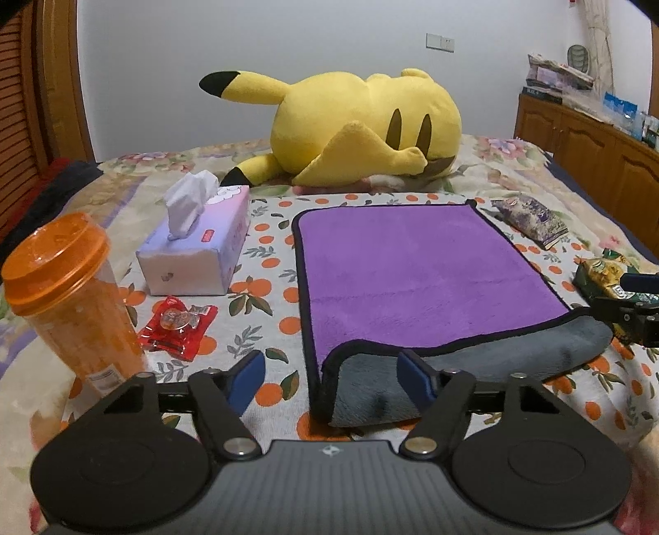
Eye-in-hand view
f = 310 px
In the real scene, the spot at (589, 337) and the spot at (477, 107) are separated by 176.1 cm, point to point.
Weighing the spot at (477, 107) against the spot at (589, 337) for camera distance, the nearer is the spot at (589, 337).
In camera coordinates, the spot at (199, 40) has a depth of 103.9 cm.
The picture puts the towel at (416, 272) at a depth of 31.8 cm.
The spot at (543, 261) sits 35.3 cm from the camera.
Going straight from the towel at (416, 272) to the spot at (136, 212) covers 49.2 cm.
